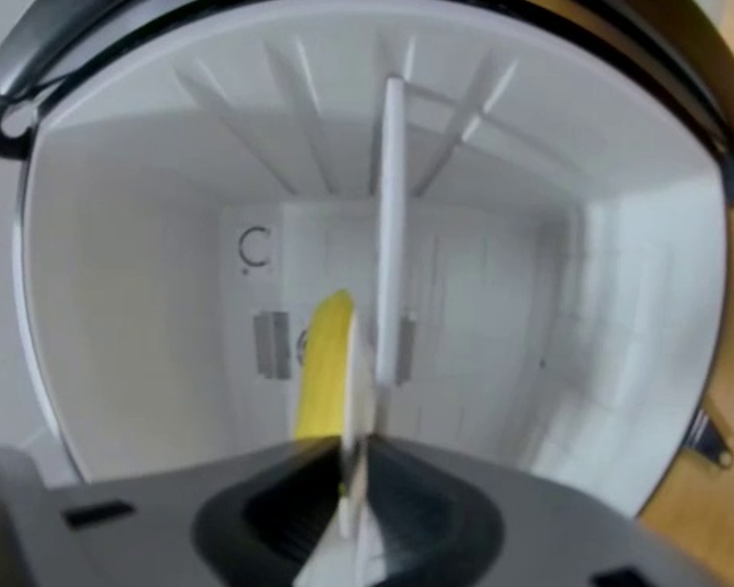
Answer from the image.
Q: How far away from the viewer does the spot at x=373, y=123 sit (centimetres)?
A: 11 centimetres or so.
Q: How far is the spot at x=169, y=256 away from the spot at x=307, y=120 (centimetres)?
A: approx 16 centimetres
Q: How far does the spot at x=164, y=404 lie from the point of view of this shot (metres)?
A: That's 0.15 metres.
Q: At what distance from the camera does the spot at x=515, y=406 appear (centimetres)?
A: Roughly 26 centimetres.
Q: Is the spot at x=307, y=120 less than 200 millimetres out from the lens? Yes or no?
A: yes
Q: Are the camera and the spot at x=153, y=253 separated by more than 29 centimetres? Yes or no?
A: no
